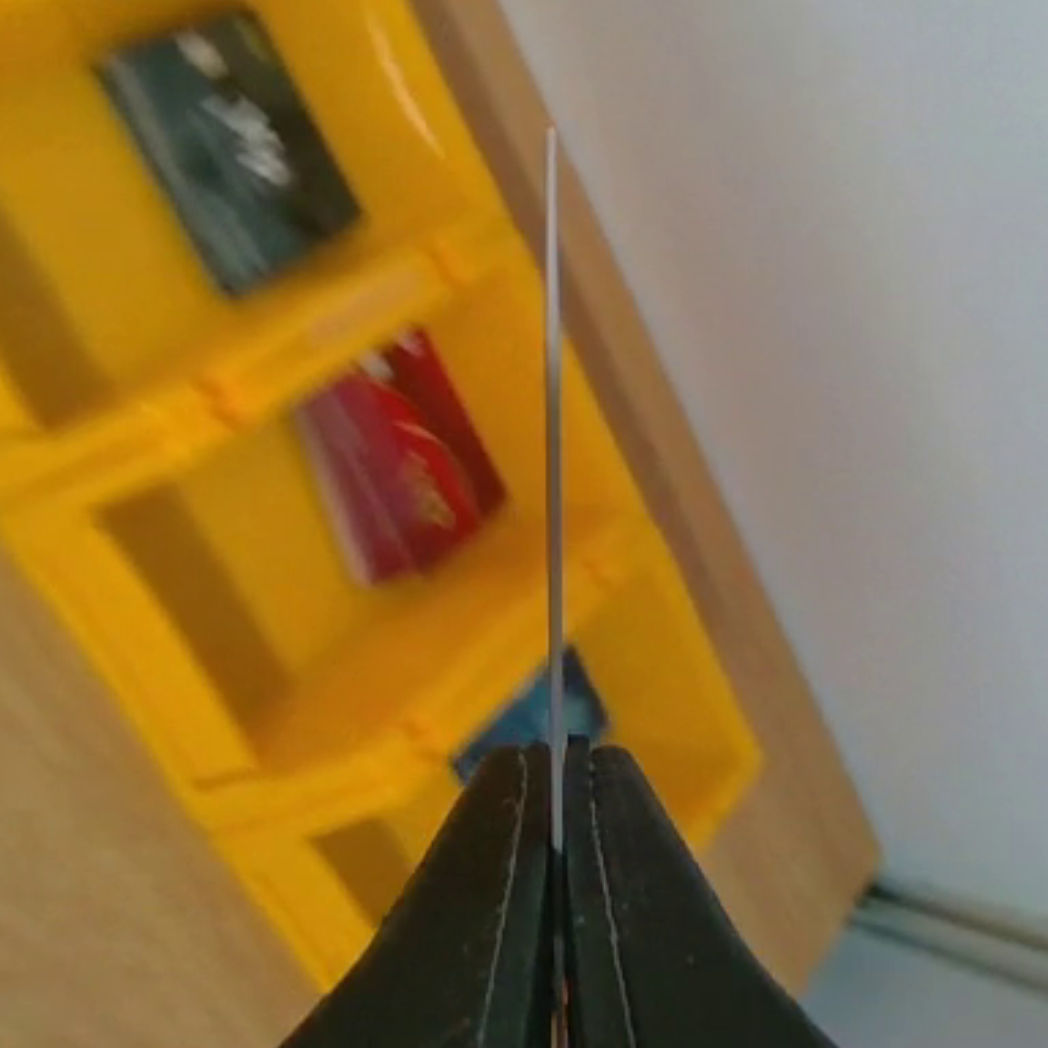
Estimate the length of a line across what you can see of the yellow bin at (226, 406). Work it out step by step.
True size ≈ 18.2 cm
Endpoints: (14, 551), (506, 217)
Size in pixels = √((506 - 14)² + (551 - 217)²) = 595 px
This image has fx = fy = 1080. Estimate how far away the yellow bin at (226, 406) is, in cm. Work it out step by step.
Distance = focal length × true size / size in pixels = 1080 × 18.2 / 595 = 33.0 cm
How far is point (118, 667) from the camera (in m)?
0.315
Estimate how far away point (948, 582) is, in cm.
48.5
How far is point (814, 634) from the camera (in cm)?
56.6
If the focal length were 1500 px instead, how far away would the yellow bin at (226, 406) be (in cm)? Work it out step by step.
Distance = focal length × true size / size in pixels = 1500 × 18.2 / 595 = 45.9 cm
